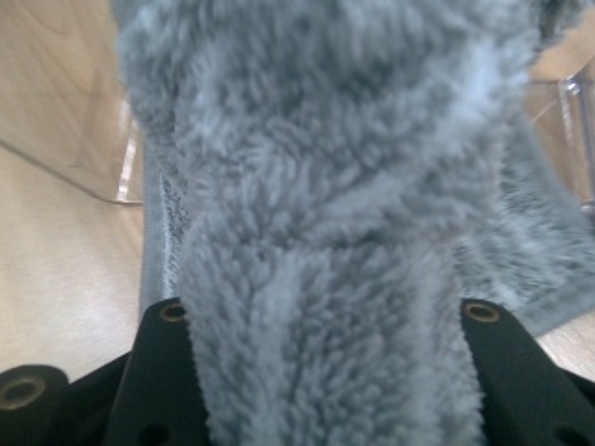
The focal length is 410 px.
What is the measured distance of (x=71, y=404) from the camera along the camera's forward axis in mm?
64

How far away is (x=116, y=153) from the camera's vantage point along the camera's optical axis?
0.493 feet

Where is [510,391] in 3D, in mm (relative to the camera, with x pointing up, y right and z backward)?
(-25, 32, -63)

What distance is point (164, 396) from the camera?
60mm

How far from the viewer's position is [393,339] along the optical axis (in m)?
0.058

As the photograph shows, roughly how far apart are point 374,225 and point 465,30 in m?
0.031

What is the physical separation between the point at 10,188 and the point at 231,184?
0.137 metres

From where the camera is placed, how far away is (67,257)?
142mm

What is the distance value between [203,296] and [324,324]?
0.019 metres

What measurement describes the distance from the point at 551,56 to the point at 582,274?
0.078 m

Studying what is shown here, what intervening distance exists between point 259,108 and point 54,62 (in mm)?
152

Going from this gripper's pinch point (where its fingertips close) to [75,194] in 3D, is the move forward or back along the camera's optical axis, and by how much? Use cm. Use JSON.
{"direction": "forward", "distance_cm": 3.5}

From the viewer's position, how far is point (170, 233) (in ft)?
0.438

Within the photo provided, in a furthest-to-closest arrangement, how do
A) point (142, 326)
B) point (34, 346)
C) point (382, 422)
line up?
point (34, 346) > point (142, 326) > point (382, 422)

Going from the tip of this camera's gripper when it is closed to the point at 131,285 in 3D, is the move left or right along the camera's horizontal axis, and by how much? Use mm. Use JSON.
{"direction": "left", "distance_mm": 58}

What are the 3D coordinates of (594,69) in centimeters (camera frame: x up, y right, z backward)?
(5.2, 9.9, -14.3)

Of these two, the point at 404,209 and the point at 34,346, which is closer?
the point at 404,209

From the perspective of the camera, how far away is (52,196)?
148 mm

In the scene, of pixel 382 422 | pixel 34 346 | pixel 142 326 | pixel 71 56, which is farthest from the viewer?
pixel 71 56

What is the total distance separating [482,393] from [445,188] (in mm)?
33

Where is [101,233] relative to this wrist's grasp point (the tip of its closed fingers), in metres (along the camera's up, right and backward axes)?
(0.003, -0.072, -0.030)

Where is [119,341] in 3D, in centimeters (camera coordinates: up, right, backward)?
(-4.0, -6.0, -13.2)

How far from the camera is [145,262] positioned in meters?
0.135

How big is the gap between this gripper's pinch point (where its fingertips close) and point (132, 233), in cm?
6.6

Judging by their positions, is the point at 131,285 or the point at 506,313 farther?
the point at 131,285

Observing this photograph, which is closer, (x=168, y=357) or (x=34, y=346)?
(x=168, y=357)

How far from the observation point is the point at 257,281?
2.31 inches
